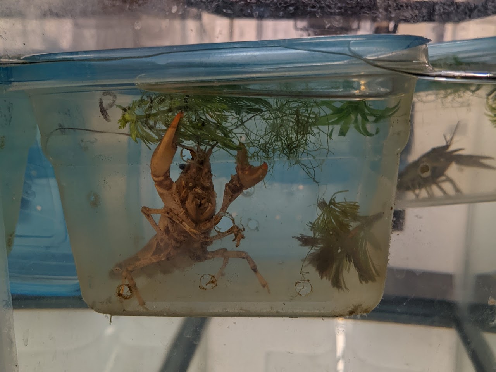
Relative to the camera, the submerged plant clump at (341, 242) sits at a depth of 7.1 in.
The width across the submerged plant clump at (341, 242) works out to 1.6 in.
